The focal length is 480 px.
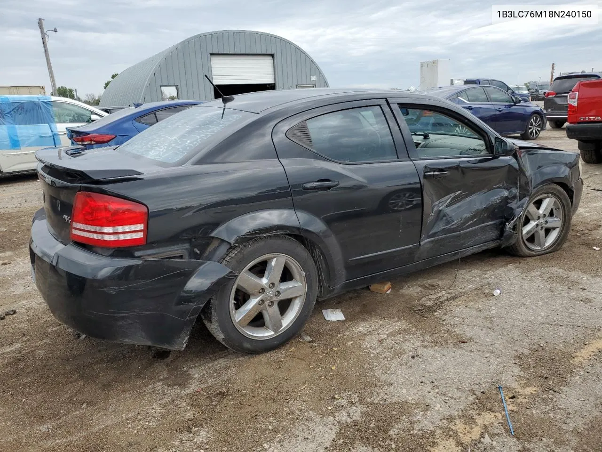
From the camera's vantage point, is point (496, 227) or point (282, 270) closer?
point (282, 270)

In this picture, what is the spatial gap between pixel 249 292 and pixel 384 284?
4.78ft

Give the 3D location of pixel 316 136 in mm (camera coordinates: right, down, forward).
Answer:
(97, -564, 3045)

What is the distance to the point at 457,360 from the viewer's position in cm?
278

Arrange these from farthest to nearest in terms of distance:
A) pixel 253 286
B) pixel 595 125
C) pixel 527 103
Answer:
1. pixel 527 103
2. pixel 595 125
3. pixel 253 286

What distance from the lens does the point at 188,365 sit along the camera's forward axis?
9.39 feet

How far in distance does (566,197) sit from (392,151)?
2.10 m

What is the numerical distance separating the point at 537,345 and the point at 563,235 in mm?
1955

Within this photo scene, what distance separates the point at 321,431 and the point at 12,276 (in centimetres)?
359

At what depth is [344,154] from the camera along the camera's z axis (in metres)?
3.12

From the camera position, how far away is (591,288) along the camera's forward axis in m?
3.72

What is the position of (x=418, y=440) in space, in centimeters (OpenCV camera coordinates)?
(53, 97, 217)

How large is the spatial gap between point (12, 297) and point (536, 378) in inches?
153

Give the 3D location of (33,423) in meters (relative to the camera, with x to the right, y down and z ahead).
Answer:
(-1.32, 0.98, 2.38)

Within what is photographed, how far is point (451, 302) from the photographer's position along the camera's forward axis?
11.7 ft

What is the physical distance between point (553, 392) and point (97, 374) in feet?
8.22

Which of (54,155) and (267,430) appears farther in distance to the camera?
(54,155)

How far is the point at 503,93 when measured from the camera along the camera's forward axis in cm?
1257

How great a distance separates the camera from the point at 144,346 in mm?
3123

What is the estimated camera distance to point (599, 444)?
2.11 metres

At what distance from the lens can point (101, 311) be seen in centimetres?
243

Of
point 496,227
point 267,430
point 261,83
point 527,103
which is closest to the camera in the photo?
point 267,430

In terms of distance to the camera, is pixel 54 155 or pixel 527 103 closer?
pixel 54 155
